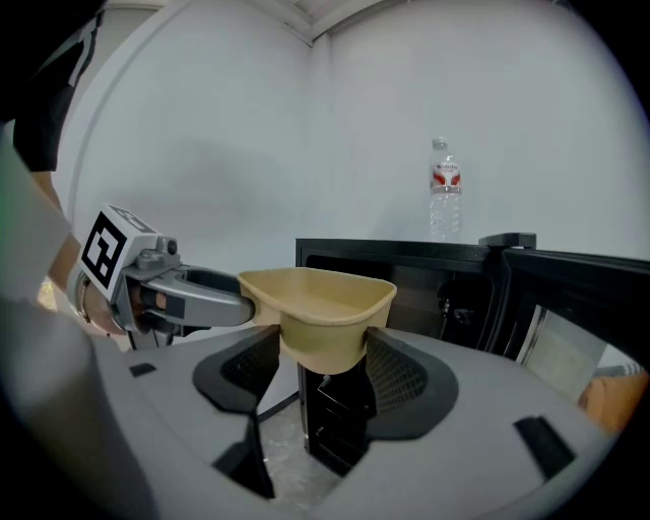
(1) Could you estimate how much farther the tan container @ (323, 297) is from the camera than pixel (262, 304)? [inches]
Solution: 2.7
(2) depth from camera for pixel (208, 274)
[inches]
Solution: 6.8
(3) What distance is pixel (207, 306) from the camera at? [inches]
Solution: 3.9
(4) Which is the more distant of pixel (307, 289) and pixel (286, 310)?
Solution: pixel (307, 289)
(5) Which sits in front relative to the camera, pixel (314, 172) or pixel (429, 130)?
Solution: pixel (429, 130)
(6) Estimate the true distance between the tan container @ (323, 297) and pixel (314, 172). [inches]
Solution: 27.5
